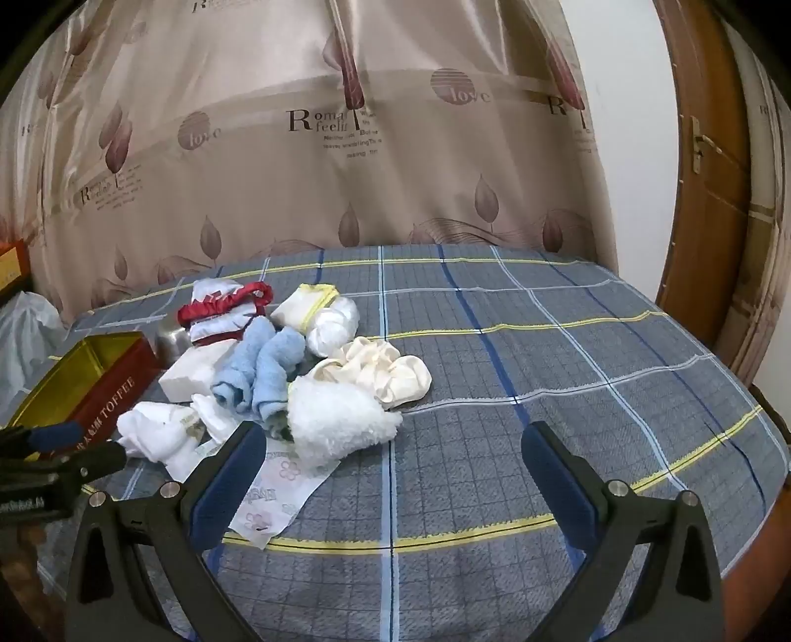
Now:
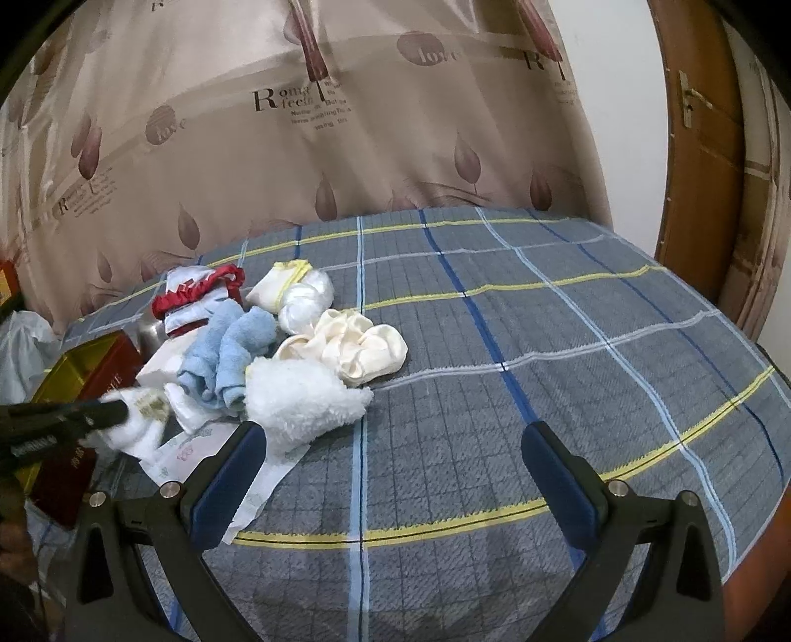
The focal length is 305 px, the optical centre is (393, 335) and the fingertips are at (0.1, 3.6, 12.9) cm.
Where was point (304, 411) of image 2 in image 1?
[345, 430]
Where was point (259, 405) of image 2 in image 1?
[304, 422]
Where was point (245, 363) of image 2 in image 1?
[283, 381]
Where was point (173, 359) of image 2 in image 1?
[203, 369]
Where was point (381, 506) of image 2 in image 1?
[410, 517]
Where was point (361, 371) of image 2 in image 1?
[392, 397]
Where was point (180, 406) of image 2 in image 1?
[210, 417]
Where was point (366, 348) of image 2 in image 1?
[396, 376]
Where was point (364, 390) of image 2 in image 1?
[397, 414]
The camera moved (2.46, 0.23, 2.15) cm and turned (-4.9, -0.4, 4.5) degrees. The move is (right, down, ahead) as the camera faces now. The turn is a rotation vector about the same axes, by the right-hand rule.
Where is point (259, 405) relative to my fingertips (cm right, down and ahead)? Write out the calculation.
In image 1: (304, 422)
Lens distortion: too large to triangulate
Depth ≈ 14.7 cm
Right of the camera ≈ -7.1 cm
Down from the camera ≈ 3.7 cm
From the fingertips = (right, down, depth) - fingertips = (-7.1, 3.7, 14.7) - (0.1, 3.6, 12.9) = (-7.2, 0.1, 1.8) cm
If I closed now, would that point be between the fingertips? no
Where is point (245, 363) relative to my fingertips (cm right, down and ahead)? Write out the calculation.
In image 1: (283, 381)
Lens distortion: too large to triangulate
Depth ≈ 19.0 cm
Right of the camera ≈ -10.1 cm
Down from the camera ≈ 1.9 cm
From the fingertips = (right, down, depth) - fingertips = (-10.1, 1.9, 19.0) - (0.1, 3.6, 12.9) = (-10.2, -1.7, 6.1) cm
If I closed now, would that point be between the fingertips? no
